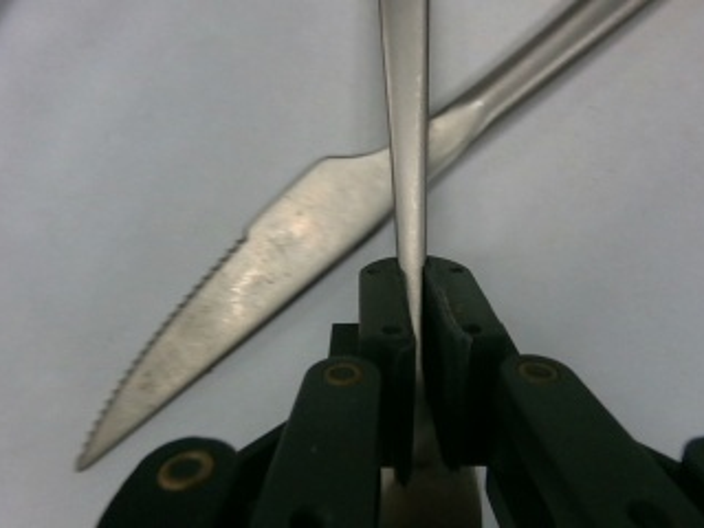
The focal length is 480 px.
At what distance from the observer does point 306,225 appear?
0.371ft

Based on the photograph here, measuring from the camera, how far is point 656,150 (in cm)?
11.1

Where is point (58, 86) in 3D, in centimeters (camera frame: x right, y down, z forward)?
(-7.0, -4.3, 11.6)

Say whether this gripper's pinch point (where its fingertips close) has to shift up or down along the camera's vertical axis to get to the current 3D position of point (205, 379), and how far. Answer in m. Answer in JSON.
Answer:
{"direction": "down", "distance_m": 0.021}

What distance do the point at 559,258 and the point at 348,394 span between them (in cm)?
7.3

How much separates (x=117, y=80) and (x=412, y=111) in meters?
0.073

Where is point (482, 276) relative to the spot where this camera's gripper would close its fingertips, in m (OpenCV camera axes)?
(0.017, -0.004, 0.001)

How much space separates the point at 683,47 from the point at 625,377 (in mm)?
81

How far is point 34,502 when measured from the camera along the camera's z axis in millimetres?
119

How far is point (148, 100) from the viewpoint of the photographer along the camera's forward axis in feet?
0.377

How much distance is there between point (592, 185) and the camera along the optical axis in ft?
0.366

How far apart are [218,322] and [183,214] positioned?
2.7 cm

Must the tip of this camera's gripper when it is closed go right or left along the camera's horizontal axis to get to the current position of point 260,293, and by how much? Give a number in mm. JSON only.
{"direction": "left", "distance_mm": 36}

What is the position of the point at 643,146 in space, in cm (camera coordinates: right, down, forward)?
(7.0, -2.8, 11.1)

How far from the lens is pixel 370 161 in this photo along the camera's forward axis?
0.113 m

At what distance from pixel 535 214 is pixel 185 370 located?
0.301 feet

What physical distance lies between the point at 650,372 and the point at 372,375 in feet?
0.275

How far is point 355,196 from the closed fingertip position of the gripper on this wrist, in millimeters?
26

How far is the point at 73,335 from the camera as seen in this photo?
0.117 m

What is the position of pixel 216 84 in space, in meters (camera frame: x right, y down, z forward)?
(-0.032, -0.043, 0.114)

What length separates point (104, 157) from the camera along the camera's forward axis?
11.6cm

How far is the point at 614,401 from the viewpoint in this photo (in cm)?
11.3
